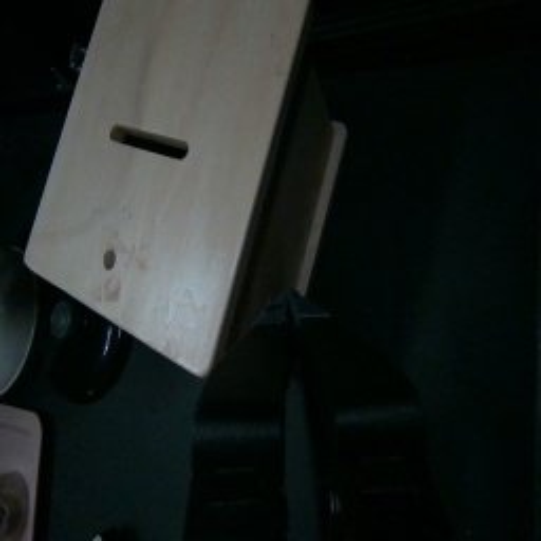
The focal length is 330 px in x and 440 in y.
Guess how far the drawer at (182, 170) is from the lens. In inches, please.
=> 6.3in.
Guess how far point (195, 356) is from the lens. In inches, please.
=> 5.6in.
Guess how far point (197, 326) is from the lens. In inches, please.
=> 5.7in.
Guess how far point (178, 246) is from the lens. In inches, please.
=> 6.1in.
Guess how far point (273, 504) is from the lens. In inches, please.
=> 2.7in.
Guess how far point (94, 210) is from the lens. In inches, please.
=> 7.0in.
